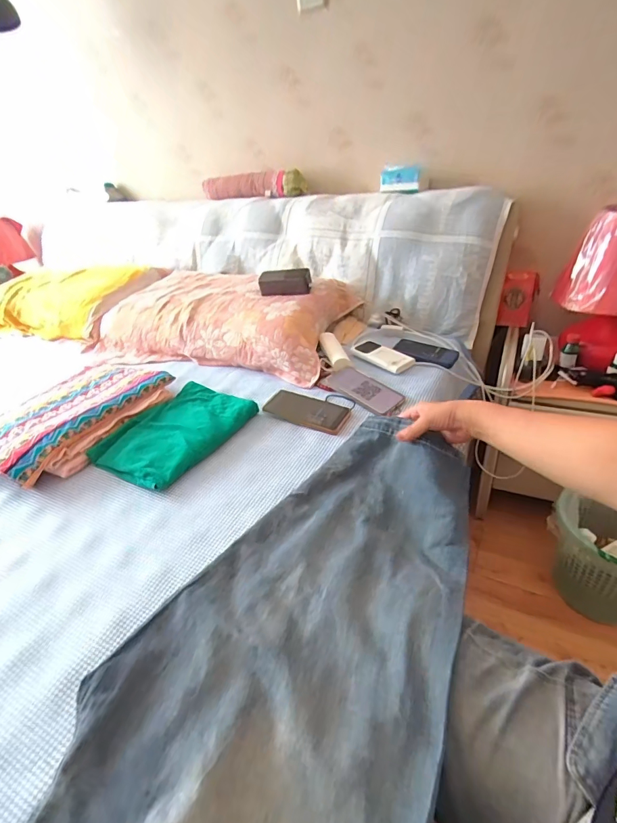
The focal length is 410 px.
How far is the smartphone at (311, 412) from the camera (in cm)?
80.9
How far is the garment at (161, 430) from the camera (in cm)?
76.7
